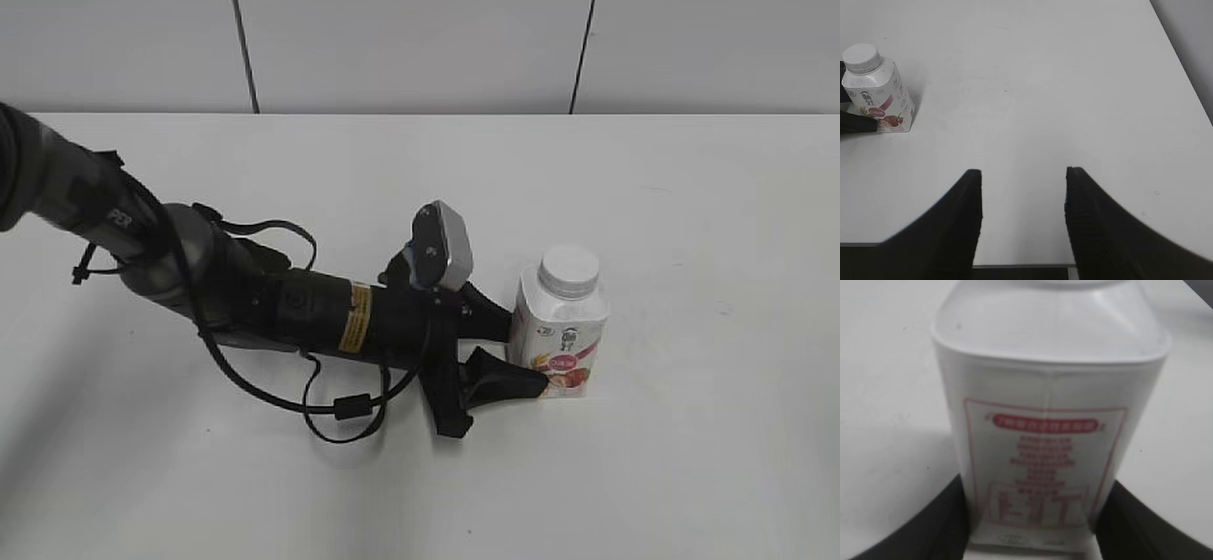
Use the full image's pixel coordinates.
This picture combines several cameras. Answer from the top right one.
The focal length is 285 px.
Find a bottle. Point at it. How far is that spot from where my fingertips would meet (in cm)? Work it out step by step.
Where the fingertips would meet: at (1025, 189), depth ≈ 12.1 cm
Bottle: at (876, 93), depth ≈ 35.2 cm
Ahead = object depth - fingertip depth = 35.2 - 12.1 = 23.1 cm
Right of the fingertips ≈ -18.4 cm
Down from the fingertips ≈ -6.9 cm
Distance = √(ahead² + right² + down²) = √(23.1² + (-18.4)² + (-6.9)²) = 30.3 cm
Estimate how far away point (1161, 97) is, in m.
0.469
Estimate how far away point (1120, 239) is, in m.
0.070
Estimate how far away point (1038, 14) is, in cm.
60.7
